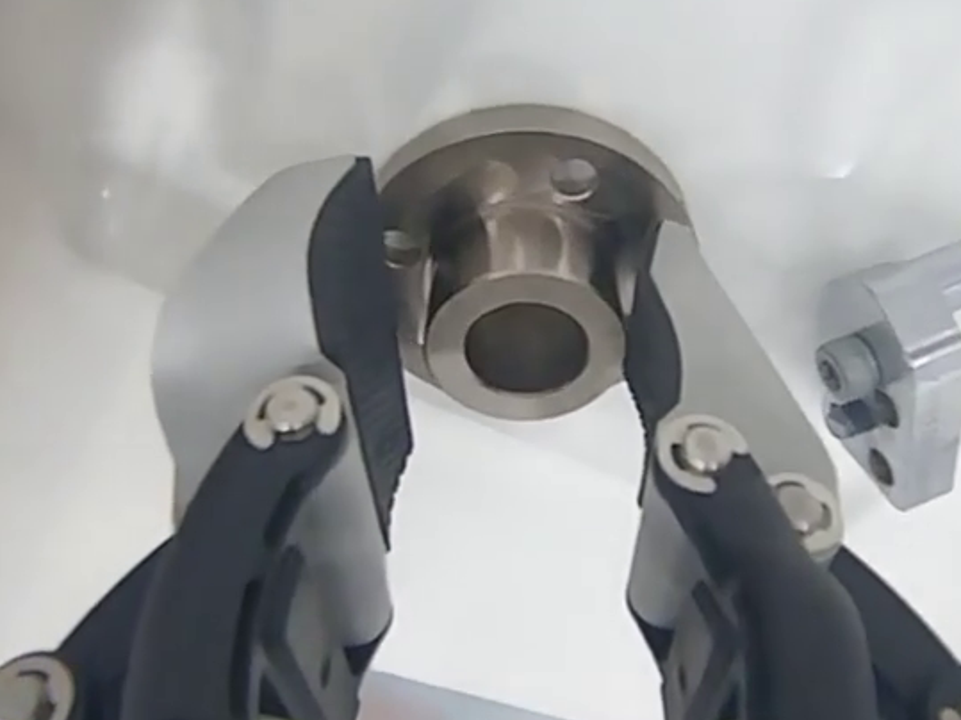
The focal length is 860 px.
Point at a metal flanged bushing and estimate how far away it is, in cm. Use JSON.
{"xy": [526, 221], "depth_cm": 12.8}
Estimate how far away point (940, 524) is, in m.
0.18
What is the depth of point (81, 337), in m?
0.15
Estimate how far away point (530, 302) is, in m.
0.12
